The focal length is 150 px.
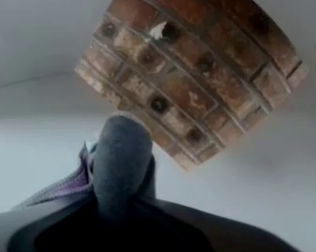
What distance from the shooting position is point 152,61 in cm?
27.1

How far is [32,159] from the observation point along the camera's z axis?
0.317 feet

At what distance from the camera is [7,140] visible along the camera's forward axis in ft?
0.28

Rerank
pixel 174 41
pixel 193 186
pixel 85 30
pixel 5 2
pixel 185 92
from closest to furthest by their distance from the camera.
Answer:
pixel 5 2 < pixel 85 30 < pixel 193 186 < pixel 174 41 < pixel 185 92

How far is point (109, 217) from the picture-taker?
9.2cm

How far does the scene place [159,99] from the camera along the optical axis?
302 mm

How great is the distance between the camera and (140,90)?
0.985 feet

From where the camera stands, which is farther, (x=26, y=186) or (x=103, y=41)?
(x=103, y=41)

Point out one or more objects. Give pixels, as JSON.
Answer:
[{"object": "grey cloth", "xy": [122, 152]}]

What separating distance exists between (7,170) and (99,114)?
0.438ft

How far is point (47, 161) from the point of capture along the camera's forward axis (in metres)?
0.11

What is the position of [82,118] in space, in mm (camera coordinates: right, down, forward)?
(-91, -8, 167)

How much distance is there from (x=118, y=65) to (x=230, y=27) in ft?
0.70

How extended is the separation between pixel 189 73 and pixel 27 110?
0.844ft

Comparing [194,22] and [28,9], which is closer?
[28,9]

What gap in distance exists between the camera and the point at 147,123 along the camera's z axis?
1.086 ft

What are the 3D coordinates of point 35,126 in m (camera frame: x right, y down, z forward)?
(-0.116, 0.002, 0.113)

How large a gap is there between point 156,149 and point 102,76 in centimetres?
19.4
